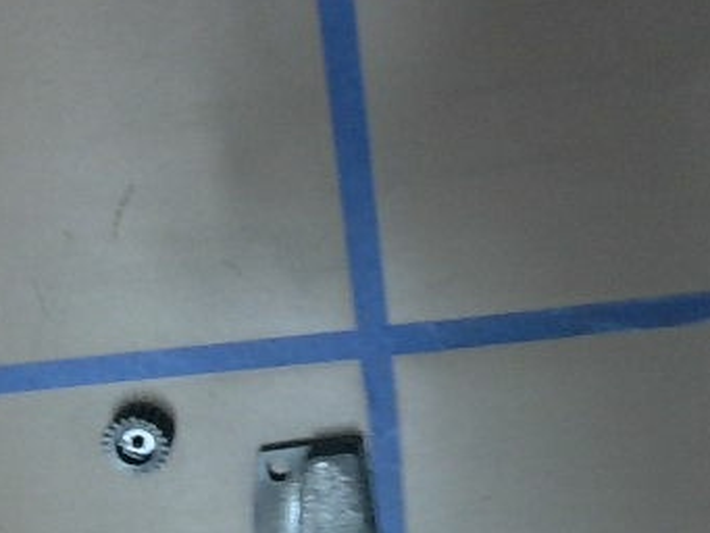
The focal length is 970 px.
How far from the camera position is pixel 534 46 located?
10.71 inches

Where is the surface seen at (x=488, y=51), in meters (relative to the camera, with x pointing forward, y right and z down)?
(0.272, 0.036, -0.058)

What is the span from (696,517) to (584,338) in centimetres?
7.4

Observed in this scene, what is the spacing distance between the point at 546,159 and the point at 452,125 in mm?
28

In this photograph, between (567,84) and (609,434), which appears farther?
(609,434)

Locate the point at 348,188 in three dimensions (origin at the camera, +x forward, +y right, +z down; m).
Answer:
(0.284, -0.002, -0.022)

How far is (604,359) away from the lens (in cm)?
29.8

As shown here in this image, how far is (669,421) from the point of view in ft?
0.997

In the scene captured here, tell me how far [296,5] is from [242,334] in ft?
0.319

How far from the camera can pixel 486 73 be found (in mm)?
274

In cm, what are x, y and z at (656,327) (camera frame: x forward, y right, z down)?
(29.5, 9.0, 1.9)

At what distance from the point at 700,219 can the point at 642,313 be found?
31 millimetres

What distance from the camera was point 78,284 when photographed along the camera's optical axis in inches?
11.53

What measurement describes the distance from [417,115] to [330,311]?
0.063 metres

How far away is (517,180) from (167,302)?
0.110 m

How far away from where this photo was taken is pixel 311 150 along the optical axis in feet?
0.921

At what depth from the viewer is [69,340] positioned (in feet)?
0.978

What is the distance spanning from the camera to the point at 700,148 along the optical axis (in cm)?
28.0

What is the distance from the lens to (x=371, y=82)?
275mm

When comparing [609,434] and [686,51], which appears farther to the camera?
[609,434]
